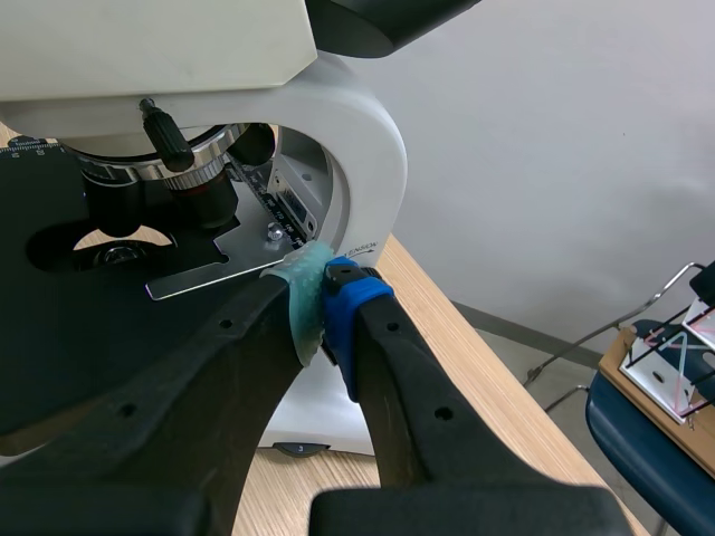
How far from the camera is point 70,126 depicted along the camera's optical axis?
0.399 feet

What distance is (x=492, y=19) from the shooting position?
2.786 ft

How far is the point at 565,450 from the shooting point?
429mm

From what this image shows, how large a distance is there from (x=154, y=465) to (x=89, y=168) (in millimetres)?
128

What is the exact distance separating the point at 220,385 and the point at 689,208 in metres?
1.398

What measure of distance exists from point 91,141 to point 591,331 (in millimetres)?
1614

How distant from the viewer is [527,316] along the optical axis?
1463mm

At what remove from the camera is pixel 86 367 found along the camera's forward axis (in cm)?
15.3

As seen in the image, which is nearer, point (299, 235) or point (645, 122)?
point (299, 235)

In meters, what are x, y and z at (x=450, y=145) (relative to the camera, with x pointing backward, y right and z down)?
(-1.041, 0.205, -0.286)

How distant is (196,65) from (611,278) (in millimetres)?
1439

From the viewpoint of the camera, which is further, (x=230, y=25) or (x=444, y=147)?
(x=444, y=147)

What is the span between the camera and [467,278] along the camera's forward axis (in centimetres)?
135.1

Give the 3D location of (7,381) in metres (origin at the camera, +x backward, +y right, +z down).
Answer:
(-0.142, -0.118, 0.038)

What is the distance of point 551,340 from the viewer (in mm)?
1513

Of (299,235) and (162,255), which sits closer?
(162,255)

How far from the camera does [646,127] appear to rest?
1.021m

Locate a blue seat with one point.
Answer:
[655,436]
